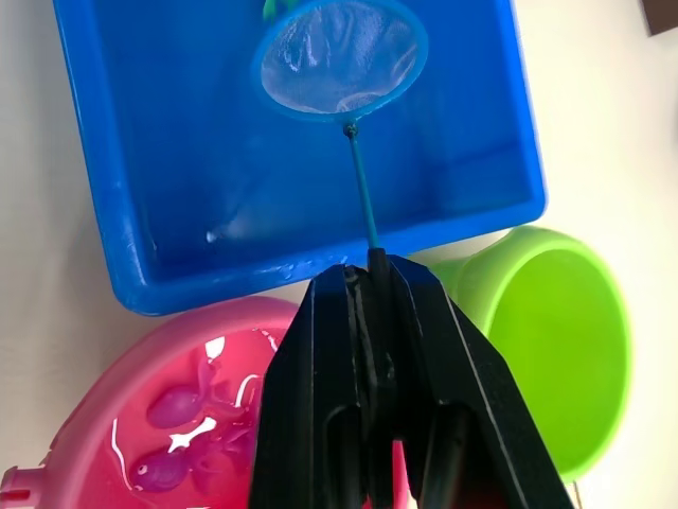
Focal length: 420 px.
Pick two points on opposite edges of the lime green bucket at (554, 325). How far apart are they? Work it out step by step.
Actual span ≈ 10.6 cm
Opposite edges: (501, 239), (618, 426)
Span in pixels = √((618 - 501)² + (426 - 239)²) = 221 px
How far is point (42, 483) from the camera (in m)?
0.13
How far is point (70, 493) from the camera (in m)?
0.13
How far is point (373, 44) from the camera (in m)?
0.17
